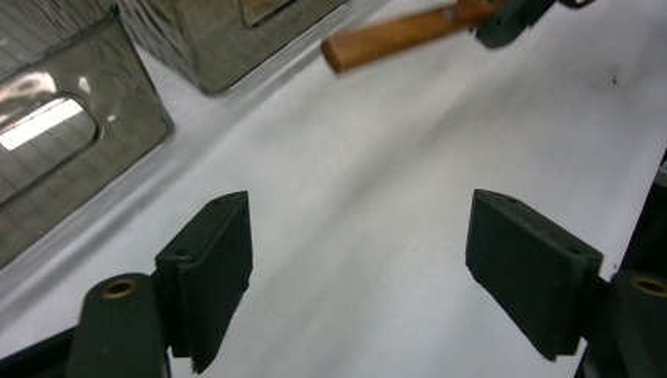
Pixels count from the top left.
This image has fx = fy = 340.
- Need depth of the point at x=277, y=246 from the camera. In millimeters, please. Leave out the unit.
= 172
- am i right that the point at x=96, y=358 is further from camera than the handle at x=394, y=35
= No.
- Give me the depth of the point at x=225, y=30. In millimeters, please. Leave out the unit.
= 187
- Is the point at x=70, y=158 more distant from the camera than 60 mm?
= Yes.
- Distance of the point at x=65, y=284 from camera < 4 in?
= No.
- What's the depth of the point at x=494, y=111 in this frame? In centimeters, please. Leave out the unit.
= 22.5
